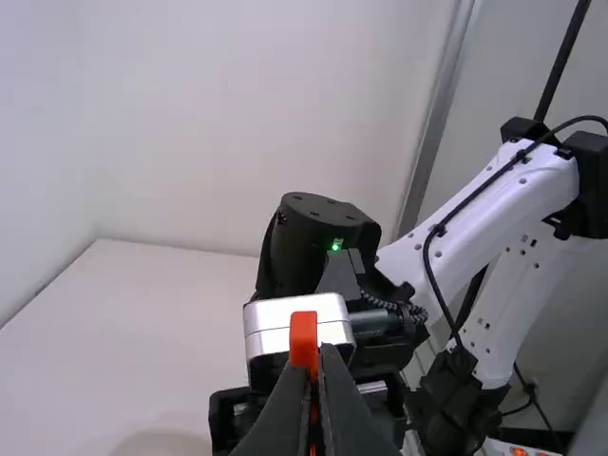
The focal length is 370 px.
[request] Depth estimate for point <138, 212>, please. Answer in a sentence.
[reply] The camera is separated from point <138, 212> by 94.3 cm.
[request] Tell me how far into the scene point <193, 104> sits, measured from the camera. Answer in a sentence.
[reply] The camera depth at point <193, 104> is 84.3 cm.
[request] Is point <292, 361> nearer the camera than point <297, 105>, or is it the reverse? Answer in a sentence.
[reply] Looking at point <292, 361> and point <297, 105>, the camera sits closer to point <292, 361>.
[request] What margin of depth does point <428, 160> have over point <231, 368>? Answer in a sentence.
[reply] The depth of point <428, 160> exceeds that of point <231, 368> by 25.3 cm.
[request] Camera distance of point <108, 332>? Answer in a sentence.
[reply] From the viewpoint of this photo, point <108, 332> is 66.2 cm away.
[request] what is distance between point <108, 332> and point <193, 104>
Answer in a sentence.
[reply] distance from point <108, 332> to point <193, 104> is roughly 51.2 cm
